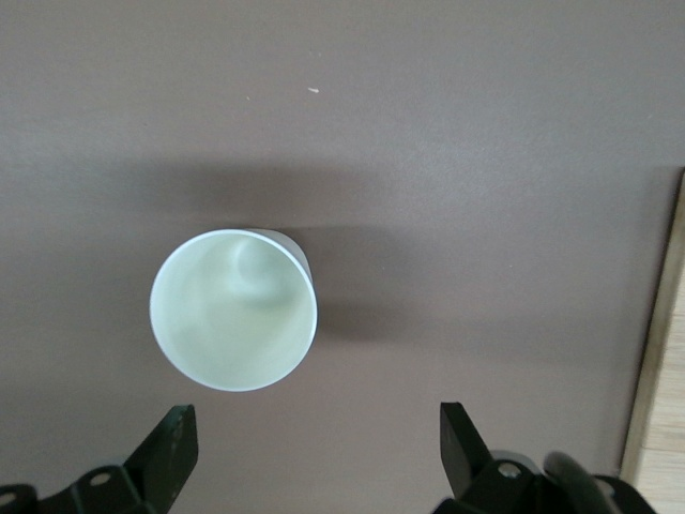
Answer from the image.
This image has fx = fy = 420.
my fingertips and the white cup @ x=233, y=300: how far apart? Answer: 119 mm
